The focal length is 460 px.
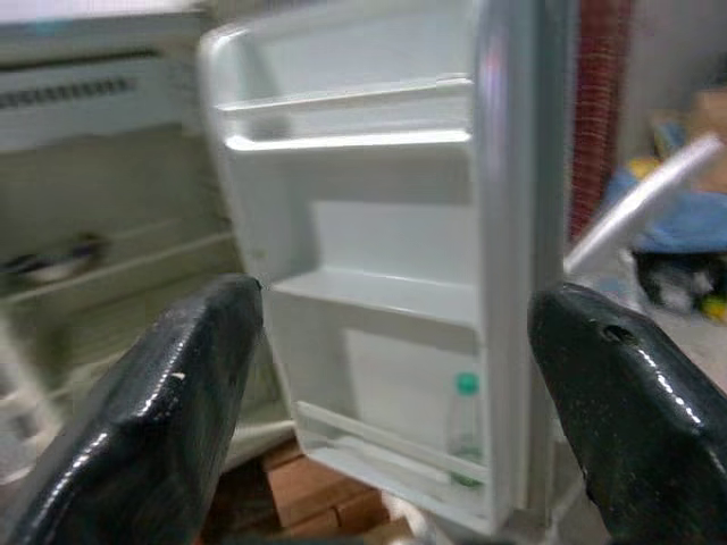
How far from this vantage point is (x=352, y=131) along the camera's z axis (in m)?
0.473

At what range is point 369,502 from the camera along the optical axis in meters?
0.913

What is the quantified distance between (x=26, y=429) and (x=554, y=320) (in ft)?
2.726

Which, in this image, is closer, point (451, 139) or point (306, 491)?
point (451, 139)

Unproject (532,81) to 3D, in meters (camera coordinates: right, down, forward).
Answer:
(0.145, -0.173, 0.405)

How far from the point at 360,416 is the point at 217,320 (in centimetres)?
67.6

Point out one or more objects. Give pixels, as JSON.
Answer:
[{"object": "green-capped bottle", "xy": [465, 429]}]

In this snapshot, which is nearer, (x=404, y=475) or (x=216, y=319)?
(x=216, y=319)

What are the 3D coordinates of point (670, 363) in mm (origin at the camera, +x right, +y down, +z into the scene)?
(43, 13, 64)

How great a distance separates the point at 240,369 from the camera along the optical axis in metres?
0.088

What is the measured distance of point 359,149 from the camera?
44.6cm

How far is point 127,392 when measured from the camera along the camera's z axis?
0.060m

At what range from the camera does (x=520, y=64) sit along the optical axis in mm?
395

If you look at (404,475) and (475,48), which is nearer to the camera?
(475,48)

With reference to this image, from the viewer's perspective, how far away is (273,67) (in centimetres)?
51.8

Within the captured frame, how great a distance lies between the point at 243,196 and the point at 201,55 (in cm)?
18.0

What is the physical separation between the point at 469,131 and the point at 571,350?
1.147 feet

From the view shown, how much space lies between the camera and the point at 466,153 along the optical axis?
16.25 inches
